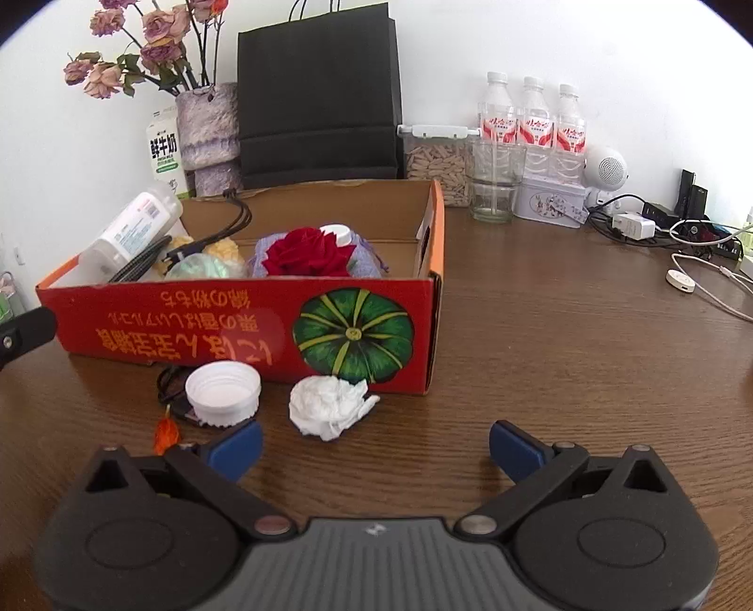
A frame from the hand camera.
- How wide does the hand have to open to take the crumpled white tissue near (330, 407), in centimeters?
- 3.3 centimeters
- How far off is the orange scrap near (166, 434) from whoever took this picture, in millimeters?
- 150 millimeters
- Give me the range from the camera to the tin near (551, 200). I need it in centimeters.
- 42.1 centimeters
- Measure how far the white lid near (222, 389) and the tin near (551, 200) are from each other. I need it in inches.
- 18.4 inches
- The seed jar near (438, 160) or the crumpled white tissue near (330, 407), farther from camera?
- the seed jar
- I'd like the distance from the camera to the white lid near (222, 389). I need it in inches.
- 6.6 inches
